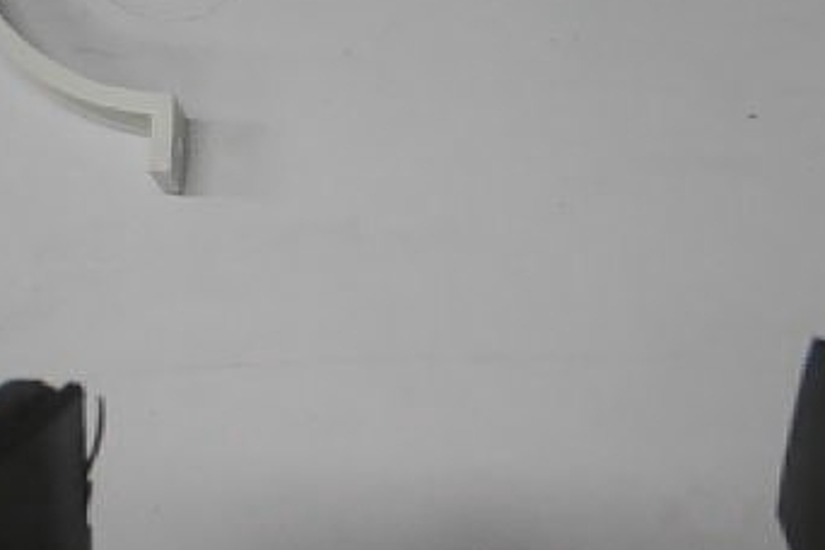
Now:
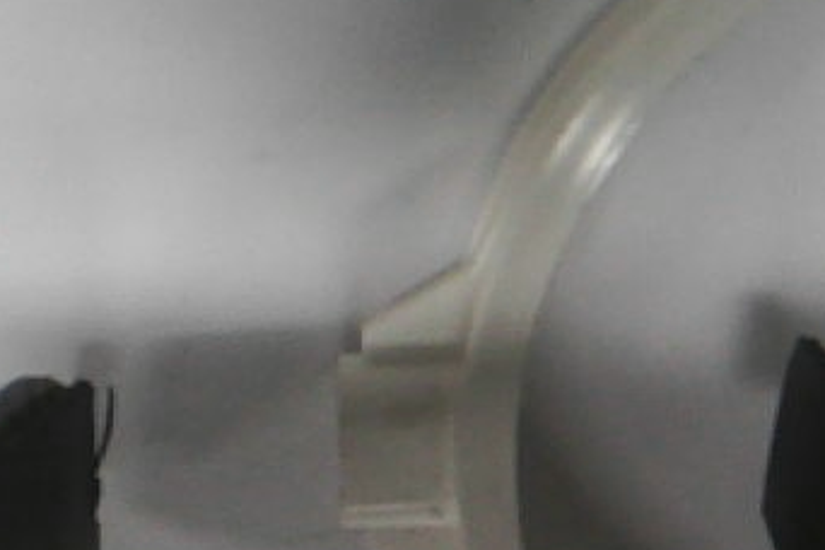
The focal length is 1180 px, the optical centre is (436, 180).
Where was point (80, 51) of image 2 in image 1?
out of view
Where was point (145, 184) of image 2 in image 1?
out of view
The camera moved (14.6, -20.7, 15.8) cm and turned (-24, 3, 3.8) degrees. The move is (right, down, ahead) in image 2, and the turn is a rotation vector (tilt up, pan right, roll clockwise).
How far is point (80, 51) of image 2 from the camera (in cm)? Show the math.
Same point in image 1: out of view, so can't triangulate
Depth by eye ≈ 12.5 cm
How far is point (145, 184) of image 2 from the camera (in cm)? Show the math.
Same point in image 1: out of view, so can't triangulate
Depth by eye ≈ 12.8 cm
